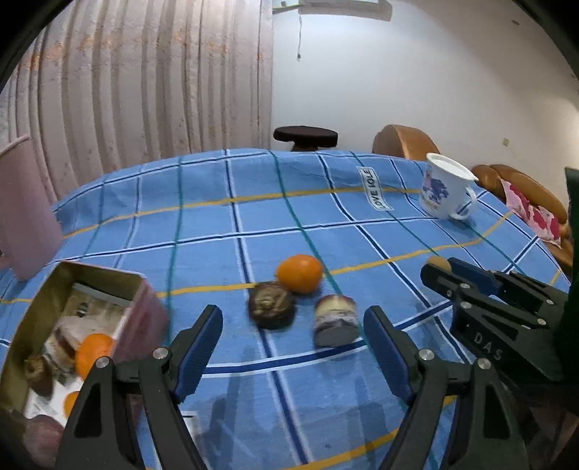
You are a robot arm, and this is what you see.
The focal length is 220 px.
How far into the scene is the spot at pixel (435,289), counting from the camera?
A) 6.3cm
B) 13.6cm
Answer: B)
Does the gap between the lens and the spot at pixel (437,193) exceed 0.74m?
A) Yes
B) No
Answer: B)
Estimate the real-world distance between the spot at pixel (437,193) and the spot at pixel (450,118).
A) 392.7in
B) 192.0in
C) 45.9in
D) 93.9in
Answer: D)
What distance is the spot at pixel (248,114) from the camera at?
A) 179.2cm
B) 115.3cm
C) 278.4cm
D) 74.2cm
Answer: A)
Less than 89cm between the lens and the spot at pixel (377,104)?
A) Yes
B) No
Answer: B)
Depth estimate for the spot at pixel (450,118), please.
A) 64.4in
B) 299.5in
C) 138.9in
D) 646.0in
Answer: A)
